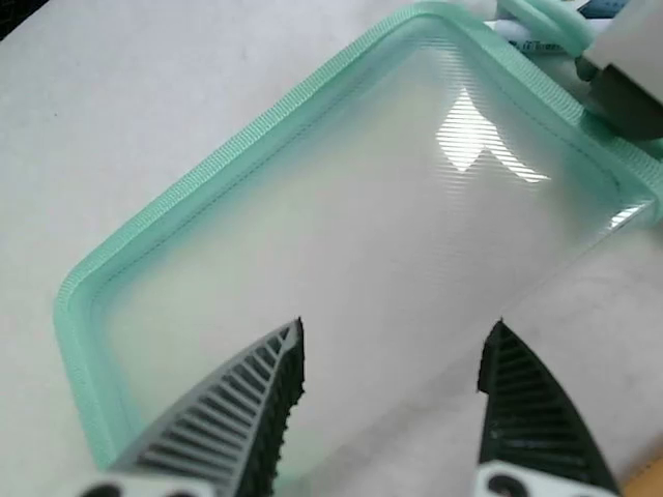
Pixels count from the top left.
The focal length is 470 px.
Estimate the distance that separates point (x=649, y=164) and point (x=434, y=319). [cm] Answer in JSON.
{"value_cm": 9.1}

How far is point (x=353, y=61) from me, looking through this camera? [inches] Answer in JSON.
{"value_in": 8.2}

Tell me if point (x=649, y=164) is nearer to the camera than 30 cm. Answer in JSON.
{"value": true}

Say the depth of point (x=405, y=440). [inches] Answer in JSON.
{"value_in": 6.6}

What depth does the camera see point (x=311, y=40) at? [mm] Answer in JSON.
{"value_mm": 225}

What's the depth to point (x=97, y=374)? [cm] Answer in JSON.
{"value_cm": 21.2}

